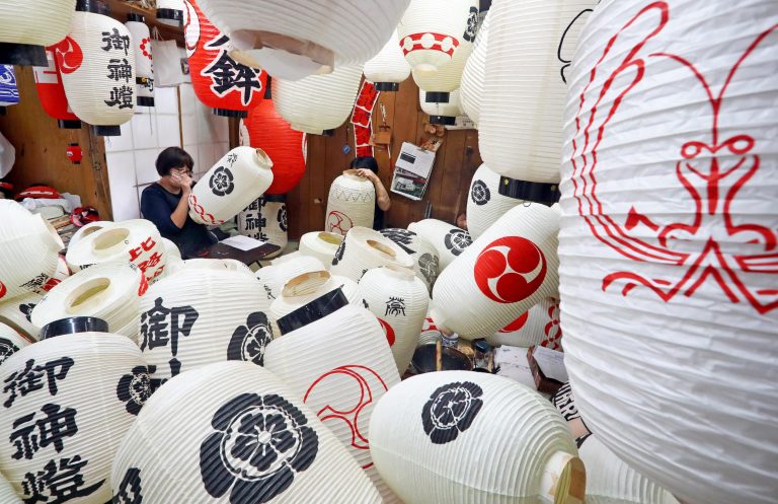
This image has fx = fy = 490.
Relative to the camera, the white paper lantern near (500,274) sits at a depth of 5.3 feet.
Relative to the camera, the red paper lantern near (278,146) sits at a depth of 10.7 feet.
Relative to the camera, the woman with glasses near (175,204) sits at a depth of 10.1 feet.
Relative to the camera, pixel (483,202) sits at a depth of 7.8 feet.
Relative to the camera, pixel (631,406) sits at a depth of 2.6 feet.
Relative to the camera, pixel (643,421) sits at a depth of 2.6 feet.
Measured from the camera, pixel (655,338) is 2.5 feet away.
